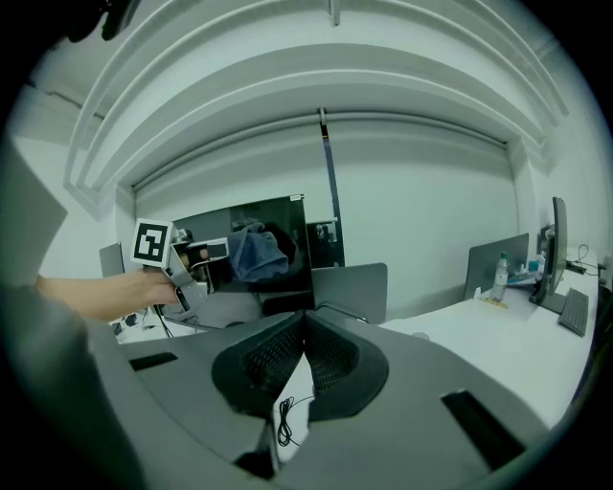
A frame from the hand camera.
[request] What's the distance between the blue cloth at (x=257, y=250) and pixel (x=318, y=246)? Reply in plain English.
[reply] Close to 54.4 centimeters.
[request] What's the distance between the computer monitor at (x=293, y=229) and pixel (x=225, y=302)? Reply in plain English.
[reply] Close to 28.5 centimeters.
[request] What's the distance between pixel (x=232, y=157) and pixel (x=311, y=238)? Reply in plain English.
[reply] Close to 69.1 centimeters.
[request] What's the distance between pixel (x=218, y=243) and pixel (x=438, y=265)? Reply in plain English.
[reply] Close to 104.8 centimeters.
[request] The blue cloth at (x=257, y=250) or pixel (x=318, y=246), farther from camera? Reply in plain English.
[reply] It's pixel (x=318, y=246).
